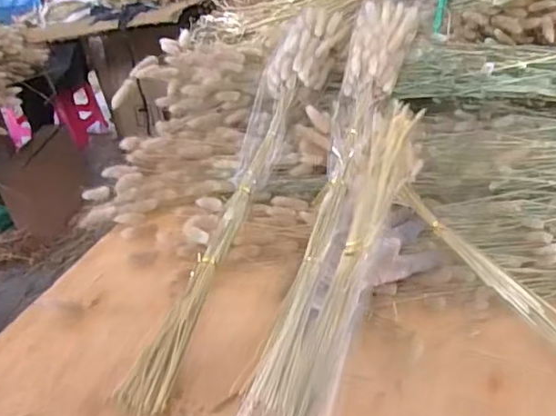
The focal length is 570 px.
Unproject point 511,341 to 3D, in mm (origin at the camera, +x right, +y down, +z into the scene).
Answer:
(223, 127, 534)

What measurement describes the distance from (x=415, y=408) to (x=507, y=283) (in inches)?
5.84

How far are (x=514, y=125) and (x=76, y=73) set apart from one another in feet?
6.46

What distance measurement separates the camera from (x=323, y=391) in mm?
523

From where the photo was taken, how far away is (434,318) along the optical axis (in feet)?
1.89

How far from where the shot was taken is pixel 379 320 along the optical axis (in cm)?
57.2

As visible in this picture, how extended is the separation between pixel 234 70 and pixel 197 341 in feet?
1.49

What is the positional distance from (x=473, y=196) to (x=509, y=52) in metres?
0.27

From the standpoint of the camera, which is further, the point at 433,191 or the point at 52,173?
the point at 52,173

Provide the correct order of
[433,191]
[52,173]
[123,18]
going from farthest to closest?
[52,173] → [123,18] → [433,191]

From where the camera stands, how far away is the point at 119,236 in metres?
0.76

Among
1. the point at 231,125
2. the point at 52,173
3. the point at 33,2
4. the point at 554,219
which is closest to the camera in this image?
the point at 554,219

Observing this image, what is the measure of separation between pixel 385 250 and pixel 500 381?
0.17 metres

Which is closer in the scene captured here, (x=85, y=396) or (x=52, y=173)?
(x=85, y=396)

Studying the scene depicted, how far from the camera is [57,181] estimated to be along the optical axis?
6.277ft

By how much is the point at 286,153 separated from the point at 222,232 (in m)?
0.20

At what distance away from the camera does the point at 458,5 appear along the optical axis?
0.92 metres

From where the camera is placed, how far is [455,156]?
29.18 inches

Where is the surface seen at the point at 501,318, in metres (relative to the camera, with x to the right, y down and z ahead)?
(0.223, 0.110, 0.558)

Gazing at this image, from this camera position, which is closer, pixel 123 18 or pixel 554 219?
pixel 554 219

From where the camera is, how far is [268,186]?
76.8cm

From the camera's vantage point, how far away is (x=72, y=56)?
2.29 meters

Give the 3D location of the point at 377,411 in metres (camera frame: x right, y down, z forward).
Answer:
(0.087, 0.180, 0.500)
